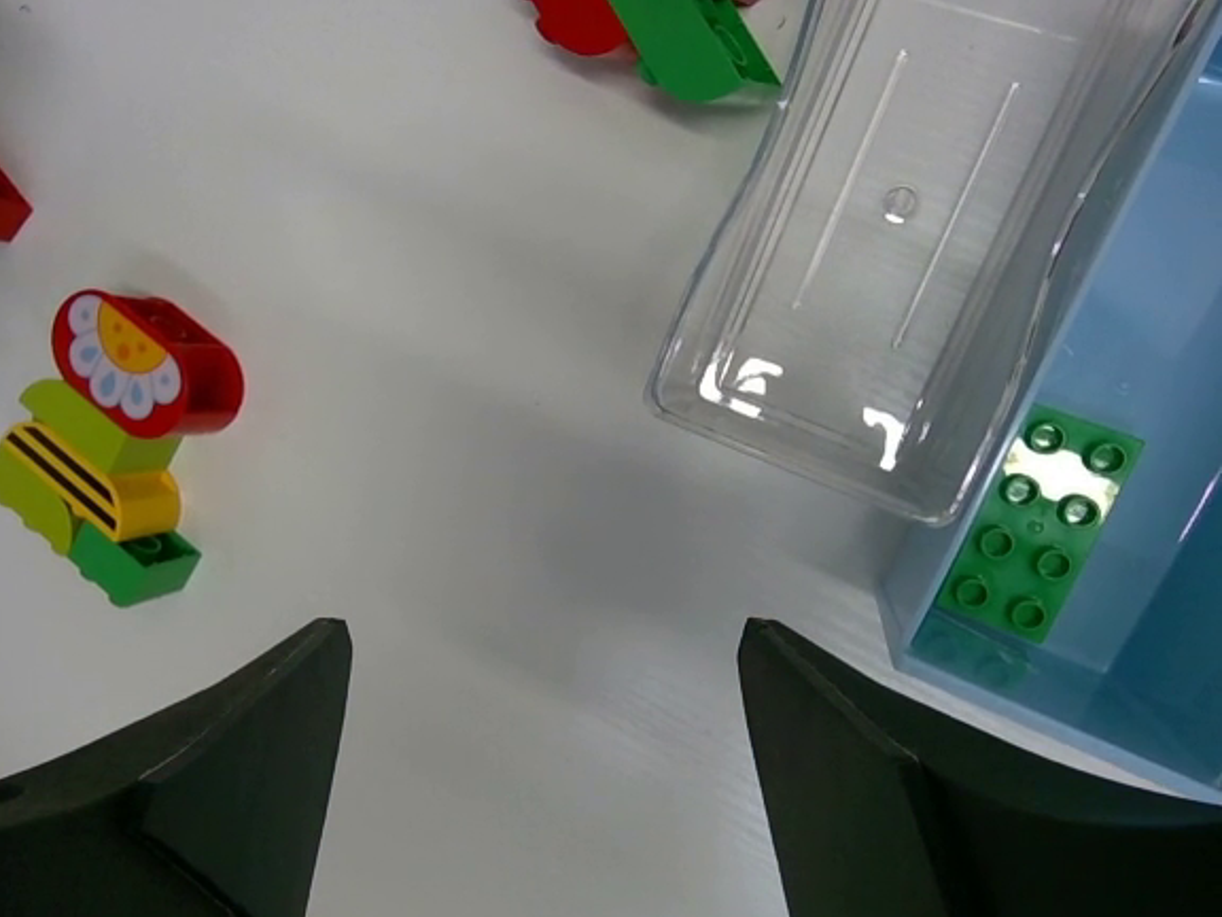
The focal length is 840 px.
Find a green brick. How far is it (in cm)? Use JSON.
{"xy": [1017, 569], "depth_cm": 23.6}
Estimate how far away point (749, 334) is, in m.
0.262
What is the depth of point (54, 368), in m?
0.342
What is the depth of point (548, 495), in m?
0.289
